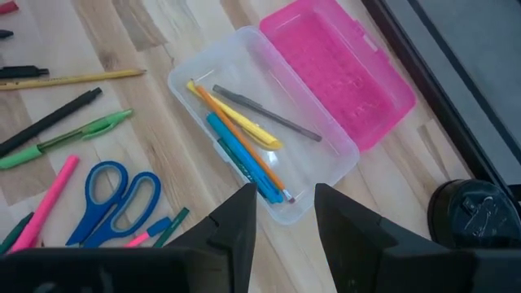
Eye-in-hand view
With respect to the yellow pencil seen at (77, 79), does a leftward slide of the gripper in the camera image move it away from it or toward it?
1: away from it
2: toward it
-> 2: toward it
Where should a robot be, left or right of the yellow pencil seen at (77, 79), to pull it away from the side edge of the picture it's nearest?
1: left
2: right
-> 2: right
